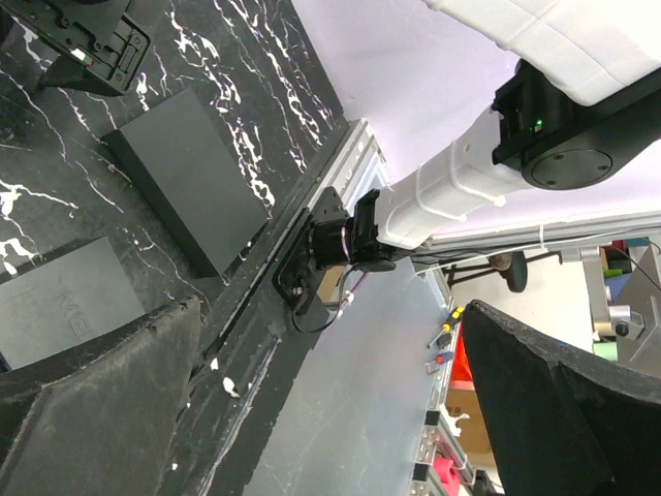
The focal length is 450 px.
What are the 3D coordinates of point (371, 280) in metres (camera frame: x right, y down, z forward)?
(0.069, 0.054, 0.744)

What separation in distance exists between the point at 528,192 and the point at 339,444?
1.719ft

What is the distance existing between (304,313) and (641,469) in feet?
1.710

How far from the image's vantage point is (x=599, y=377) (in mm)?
78

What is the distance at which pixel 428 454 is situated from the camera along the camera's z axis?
0.851 m

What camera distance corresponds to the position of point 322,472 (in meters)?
0.572

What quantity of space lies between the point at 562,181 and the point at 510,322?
0.244 meters

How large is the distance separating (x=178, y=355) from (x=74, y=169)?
291 mm

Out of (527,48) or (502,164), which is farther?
(502,164)

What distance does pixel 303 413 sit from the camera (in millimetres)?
554

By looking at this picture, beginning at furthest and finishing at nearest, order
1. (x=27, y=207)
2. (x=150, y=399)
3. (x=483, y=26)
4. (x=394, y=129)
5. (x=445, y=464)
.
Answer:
1. (x=445, y=464)
2. (x=394, y=129)
3. (x=27, y=207)
4. (x=483, y=26)
5. (x=150, y=399)

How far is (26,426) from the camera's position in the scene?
0.217ft

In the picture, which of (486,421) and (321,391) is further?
(321,391)

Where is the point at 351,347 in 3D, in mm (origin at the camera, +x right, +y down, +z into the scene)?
(32, 150, 668)

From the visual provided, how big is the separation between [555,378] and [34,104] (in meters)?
0.387

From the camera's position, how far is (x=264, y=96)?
569mm

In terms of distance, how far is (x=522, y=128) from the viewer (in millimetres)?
310

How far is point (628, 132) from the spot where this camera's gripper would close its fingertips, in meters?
0.229

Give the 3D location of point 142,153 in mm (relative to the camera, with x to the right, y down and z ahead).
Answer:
(-159, -80, 379)

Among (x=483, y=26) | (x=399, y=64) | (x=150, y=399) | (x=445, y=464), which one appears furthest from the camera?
(x=445, y=464)

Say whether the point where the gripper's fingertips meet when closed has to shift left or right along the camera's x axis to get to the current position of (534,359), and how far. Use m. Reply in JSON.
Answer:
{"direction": "right", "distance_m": 0.044}

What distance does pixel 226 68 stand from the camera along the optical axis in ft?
1.693

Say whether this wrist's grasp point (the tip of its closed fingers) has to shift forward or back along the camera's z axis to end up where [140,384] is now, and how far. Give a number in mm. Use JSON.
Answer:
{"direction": "back", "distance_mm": 44}

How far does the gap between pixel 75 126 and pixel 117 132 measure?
0.102ft

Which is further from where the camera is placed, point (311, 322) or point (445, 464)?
point (445, 464)

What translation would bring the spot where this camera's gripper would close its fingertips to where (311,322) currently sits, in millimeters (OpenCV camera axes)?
(-24, 79, 437)

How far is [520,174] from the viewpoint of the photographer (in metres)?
0.335
